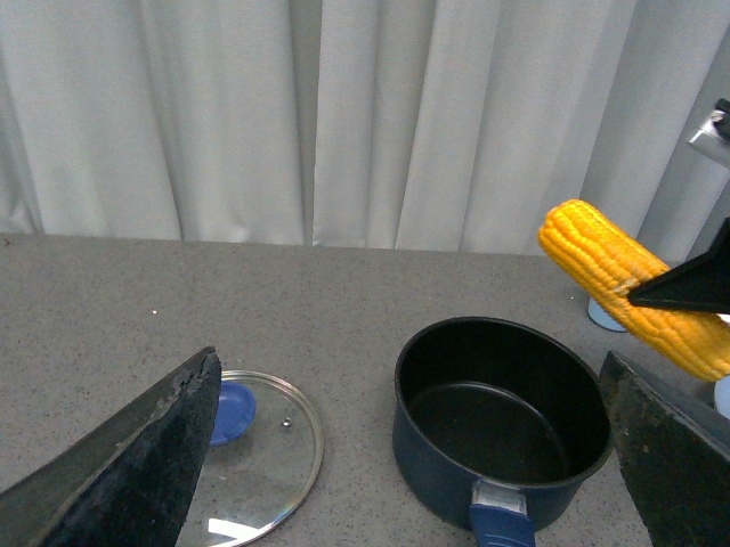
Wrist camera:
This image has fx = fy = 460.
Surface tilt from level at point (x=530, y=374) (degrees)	88
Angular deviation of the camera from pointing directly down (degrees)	57
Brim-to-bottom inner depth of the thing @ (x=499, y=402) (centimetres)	8.1
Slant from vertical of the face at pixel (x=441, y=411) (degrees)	87
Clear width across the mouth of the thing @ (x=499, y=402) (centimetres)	16.2
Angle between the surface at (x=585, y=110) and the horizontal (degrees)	90
